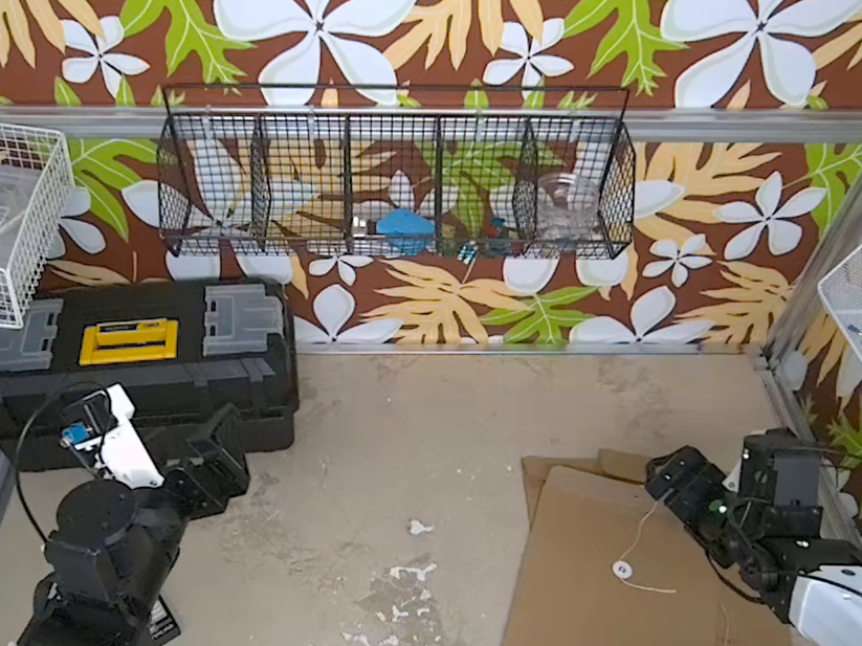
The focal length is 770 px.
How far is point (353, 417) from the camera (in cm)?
114.8
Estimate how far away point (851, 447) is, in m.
1.10
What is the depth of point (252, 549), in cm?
100.6
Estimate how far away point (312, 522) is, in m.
1.04
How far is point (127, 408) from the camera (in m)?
0.65
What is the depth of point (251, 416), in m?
1.00
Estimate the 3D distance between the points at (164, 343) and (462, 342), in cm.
50.2
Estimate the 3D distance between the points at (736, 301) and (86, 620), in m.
1.06
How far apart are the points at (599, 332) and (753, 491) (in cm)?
59.2
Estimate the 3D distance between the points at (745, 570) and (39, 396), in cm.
80.6
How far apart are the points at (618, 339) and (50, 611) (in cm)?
98.4
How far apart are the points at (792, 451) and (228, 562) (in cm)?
65.5
